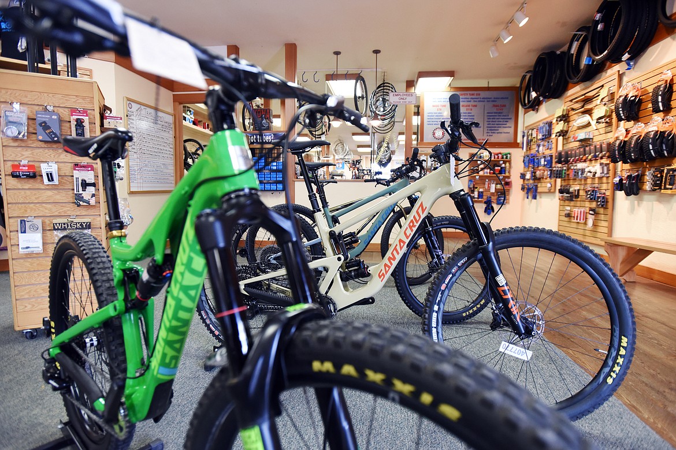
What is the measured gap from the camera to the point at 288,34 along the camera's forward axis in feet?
13.9

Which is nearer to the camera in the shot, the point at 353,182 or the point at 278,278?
the point at 278,278

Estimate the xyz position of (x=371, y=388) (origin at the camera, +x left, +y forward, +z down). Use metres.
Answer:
(-0.04, 0.41, 0.20)

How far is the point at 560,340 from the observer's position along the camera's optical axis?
6.01 ft

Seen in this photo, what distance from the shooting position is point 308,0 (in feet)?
11.5

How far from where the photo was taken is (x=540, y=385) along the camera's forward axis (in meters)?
1.40

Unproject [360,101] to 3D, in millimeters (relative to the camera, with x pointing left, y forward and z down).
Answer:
(-456, 6863, -2525)

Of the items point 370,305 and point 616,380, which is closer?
point 616,380

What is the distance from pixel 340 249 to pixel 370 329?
1.52 metres

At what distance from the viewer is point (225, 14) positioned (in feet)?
12.4

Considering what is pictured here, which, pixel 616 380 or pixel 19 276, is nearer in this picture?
pixel 616 380

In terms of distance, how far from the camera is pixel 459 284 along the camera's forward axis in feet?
7.68

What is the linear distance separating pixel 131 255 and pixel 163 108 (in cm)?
423

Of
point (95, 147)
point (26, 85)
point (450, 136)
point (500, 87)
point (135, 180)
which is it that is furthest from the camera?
point (500, 87)

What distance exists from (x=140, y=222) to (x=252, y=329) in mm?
2943

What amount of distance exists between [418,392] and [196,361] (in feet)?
5.01

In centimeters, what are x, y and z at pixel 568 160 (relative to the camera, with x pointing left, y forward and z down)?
(-303, 440, -85)

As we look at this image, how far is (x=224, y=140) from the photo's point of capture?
568 millimetres

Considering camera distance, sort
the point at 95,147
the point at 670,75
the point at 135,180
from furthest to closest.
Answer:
1. the point at 135,180
2. the point at 670,75
3. the point at 95,147

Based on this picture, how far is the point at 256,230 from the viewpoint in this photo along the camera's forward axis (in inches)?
88.9

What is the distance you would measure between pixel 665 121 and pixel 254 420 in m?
4.03

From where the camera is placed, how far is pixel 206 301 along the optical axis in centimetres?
161

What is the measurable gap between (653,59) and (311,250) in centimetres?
372
